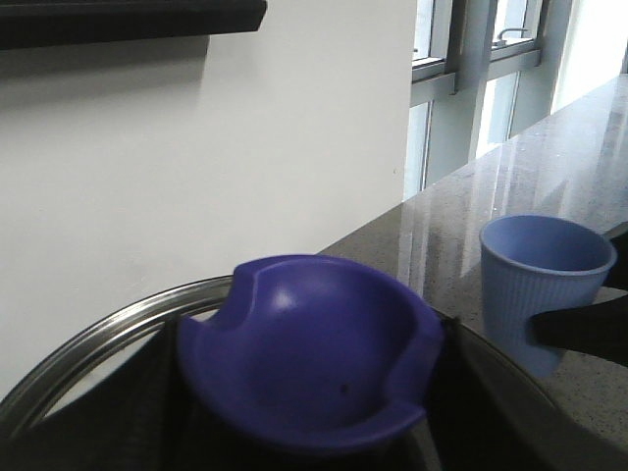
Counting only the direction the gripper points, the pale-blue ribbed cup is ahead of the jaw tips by 7.3 inches.
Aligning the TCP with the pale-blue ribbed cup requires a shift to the right.
